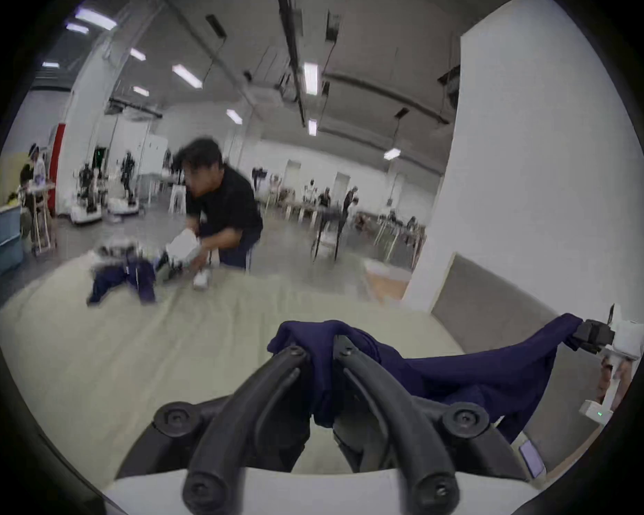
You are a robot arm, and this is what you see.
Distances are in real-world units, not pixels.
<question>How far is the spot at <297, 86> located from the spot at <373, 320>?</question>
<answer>565.5 centimeters</answer>
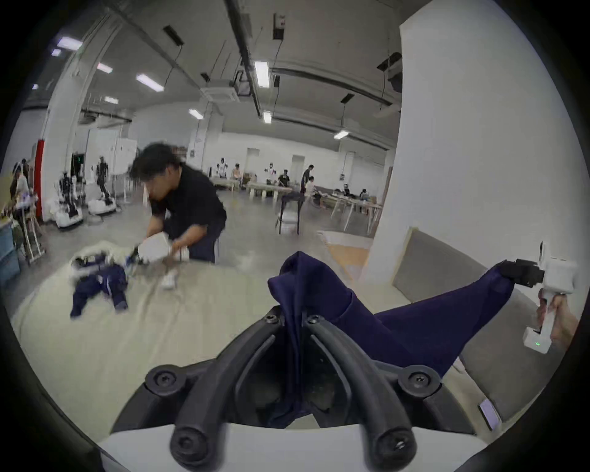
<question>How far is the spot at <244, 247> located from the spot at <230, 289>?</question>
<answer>173.3 centimeters</answer>
